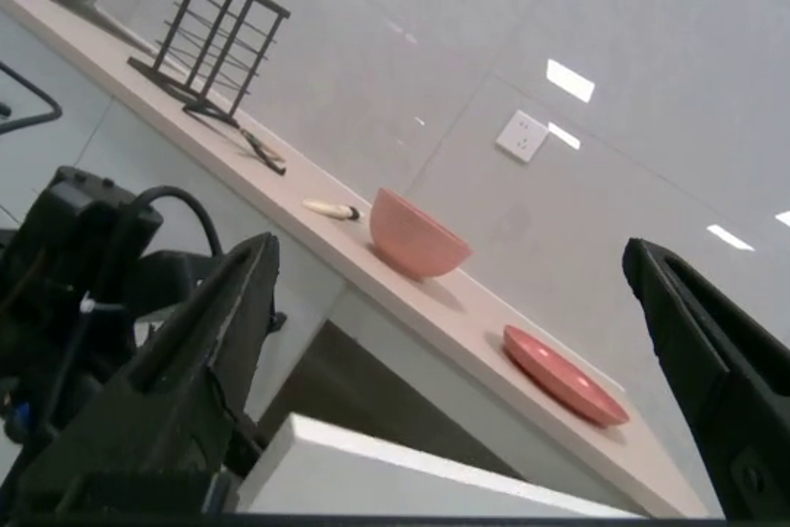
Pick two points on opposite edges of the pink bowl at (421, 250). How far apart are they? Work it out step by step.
Actual size ≈ 11.9 cm
Endpoints: (372, 214), (449, 270)
Size in the image = √((449 - 372)² + (270 - 214)²) = 95 px
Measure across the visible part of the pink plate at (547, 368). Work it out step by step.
Actual size ≈ 15.6 cm
Endpoints: (503, 334), (620, 424)
Size in the image = √((620 - 503)² + (424 - 334)²) = 148 px
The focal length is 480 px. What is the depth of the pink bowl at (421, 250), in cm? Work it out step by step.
Depth = focal length · actual size / size in the image = 480 · 11.9 / 95 = 60.1 cm
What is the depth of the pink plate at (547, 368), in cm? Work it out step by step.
Depth = focal length · actual size / size in the image = 480 · 15.6 / 148 = 50.6 cm
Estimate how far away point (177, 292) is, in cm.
22.2
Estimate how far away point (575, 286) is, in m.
1.001
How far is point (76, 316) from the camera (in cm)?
24.2
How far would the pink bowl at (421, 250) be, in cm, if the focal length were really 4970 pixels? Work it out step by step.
Depth = focal length · actual size / size in the image = 4970 · 11.9 / 95 = 622.6 cm
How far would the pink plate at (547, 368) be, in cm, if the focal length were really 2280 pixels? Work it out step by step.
Depth = focal length · actual size / size in the image = 2280 · 15.6 / 148 = 240.3 cm
